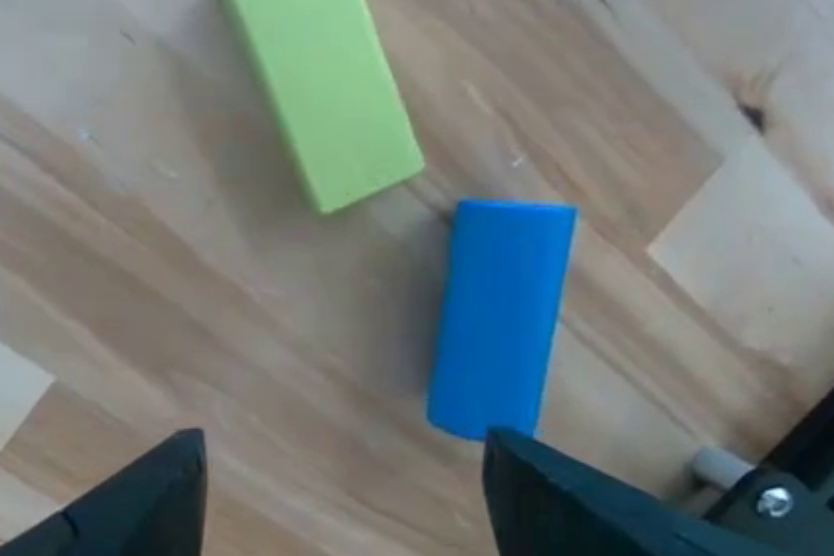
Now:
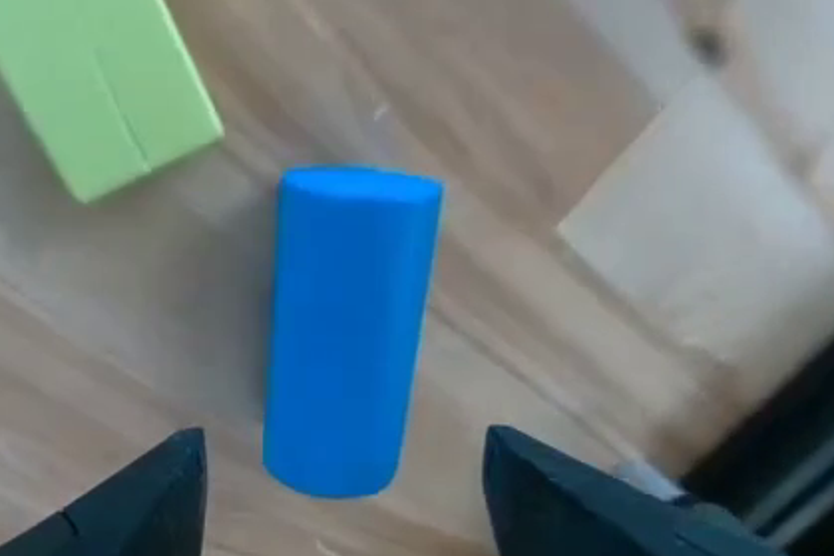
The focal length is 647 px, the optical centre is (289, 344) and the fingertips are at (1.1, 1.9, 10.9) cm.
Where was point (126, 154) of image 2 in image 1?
[361, 180]
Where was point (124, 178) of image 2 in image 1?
[356, 196]
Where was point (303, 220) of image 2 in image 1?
[474, 233]
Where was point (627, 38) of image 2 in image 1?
[695, 111]
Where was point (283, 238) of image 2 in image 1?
[456, 248]
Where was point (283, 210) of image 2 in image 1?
[458, 227]
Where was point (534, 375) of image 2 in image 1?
[628, 368]
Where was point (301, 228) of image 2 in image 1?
[471, 239]
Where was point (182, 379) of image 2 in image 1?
[364, 359]
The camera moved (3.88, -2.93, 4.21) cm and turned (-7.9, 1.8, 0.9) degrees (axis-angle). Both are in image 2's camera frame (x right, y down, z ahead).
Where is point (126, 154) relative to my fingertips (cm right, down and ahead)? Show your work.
In image 1: (361, 180)
Lens distortion: small
Without the rotation = (361, 180) rotated by (7.9, -1.8, -0.9) degrees = (340, 81)
Disparity in x = 340 - 126 = 214 px
Pixels from centre = 340 - 289 = 51 px
Depth = (focal length * move right - pixels from centre * move ahead) / disparity = (647 * 3.88 - 51 * 4.21) / 214 = (2510.36 - 214.71) / 214 = 2295.65 / 214 = 10.7 cm
Right of the camera = (x - centre x) * depth / focal length = (126 - 289) * 10.7 / 647 = -2.7 cm
Down from the camera = (y - centre y) * depth / focal length = (154 - 344) * 10.7 / 647 = -3.1 cm
Offset = (right, down, depth) - fingertips = (-2.7, -3.1, 10.7) - (1.1, 1.9, 10.9) = (-3.8, -5.0, -0.2) cm
Between the fingers? no
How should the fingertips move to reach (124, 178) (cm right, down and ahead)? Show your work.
In image 1: (356, 196)
Lens distortion: small
Without the rotation = (356, 196) rotated by (7.9, -1.8, -0.9) degrees = (335, 98)
Disparity in x = 335 - 124 = 211 px
Pixels from centre = 335 - 289 = 46 px
Depth = (focal length * move right - pixels from centre * move ahead) / disparity = (647 * 3.88 - 46 * 4.21) / 211 = (2510.36 - 193.66) / 211 = 2316.7 / 211 = 11.0 cm
Right of the camera = (x - centre x) * depth / focal length = (124 - 289) * 11.0 / 647 = -2.8 cm
Down from the camera = (y - centre y) * depth / focal length = (178 - 344) * 11.0 / 647 = -2.8 cm
Offset = (right, down, depth) - fingertips = (-2.8, -2.8, 11.0) - (1.1, 1.9, 10.9) = (-3.9, -4.7, 0.1) cm
Between the fingers? no
